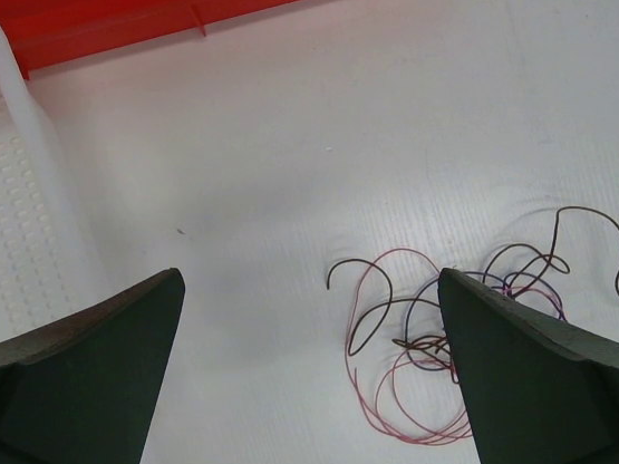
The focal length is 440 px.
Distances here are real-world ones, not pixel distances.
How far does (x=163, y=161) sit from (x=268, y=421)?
8.90 inches

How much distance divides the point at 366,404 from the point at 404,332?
64mm

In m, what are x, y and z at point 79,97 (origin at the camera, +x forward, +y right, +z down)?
(0.345, -0.189, -0.110)

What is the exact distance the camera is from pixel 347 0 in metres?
0.34

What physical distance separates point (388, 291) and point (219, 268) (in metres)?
0.14

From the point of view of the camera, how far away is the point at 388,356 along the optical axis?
1.130 ft

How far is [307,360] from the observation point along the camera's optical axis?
0.34m

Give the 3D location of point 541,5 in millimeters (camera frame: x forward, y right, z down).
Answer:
(342, 187, -183)

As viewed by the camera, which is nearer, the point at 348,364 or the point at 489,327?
the point at 489,327

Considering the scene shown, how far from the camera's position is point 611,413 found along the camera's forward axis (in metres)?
0.06

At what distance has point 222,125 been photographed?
13.58 inches

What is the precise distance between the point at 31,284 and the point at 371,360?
0.28 m

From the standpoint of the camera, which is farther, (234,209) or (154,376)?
(234,209)

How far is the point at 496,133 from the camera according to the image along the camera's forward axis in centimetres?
34.3

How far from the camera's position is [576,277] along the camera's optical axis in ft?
1.12

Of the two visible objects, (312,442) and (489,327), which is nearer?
(489,327)

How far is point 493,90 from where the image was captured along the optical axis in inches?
13.51

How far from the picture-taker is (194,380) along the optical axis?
344 millimetres

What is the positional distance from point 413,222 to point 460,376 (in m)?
0.23

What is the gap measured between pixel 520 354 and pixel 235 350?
285mm

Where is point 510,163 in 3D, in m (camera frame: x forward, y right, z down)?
(0.344, 0.159, -0.055)
